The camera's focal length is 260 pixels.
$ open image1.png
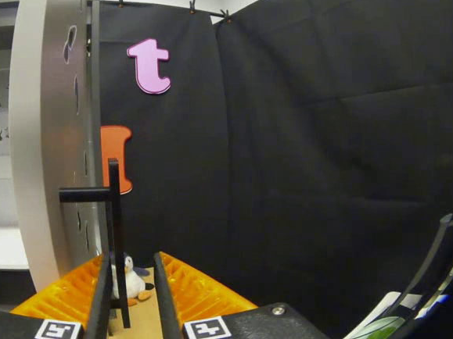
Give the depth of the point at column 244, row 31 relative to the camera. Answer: 109.4 centimetres
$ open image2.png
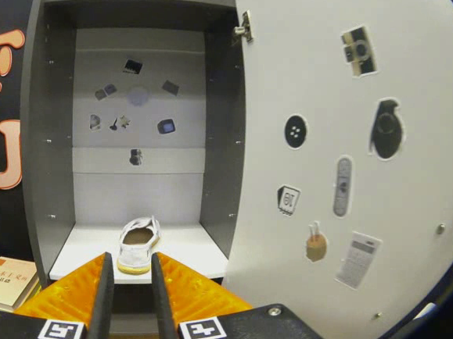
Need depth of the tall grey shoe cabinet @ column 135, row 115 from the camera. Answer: 60.4 centimetres
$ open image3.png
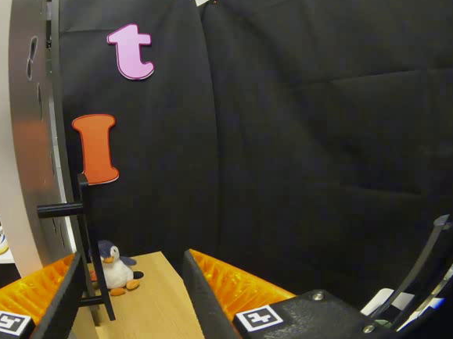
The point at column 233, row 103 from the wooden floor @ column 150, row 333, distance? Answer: 105.8 centimetres
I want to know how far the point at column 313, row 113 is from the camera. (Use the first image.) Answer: 96.8 centimetres
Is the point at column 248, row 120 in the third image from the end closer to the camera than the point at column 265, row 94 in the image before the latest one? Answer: no
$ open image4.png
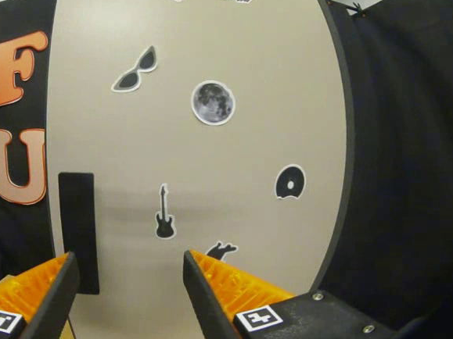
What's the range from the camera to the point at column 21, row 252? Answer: 68.7 centimetres
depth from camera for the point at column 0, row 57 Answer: 54.5 centimetres
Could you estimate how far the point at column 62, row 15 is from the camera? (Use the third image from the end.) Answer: 34.8 centimetres
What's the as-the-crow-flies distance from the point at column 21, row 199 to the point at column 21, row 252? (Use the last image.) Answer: 26.0 centimetres
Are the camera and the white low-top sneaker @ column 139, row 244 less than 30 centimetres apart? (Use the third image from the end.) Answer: no
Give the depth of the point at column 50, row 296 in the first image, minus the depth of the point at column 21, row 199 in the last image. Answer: -57.7 centimetres
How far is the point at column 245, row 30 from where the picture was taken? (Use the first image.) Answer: 108.3 centimetres
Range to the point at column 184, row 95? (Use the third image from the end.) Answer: 64.3 centimetres
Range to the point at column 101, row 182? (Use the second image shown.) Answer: 59.1 centimetres
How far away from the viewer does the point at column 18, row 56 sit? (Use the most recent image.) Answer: 56.8 centimetres
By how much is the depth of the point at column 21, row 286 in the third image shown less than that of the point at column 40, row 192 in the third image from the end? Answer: 24.7 centimetres
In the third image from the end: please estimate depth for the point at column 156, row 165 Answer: 63.7 centimetres
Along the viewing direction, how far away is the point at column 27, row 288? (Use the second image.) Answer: 45.8 centimetres
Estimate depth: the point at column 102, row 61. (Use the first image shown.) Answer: 89.5 centimetres
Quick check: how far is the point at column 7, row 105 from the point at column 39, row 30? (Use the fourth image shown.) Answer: 33.3 centimetres
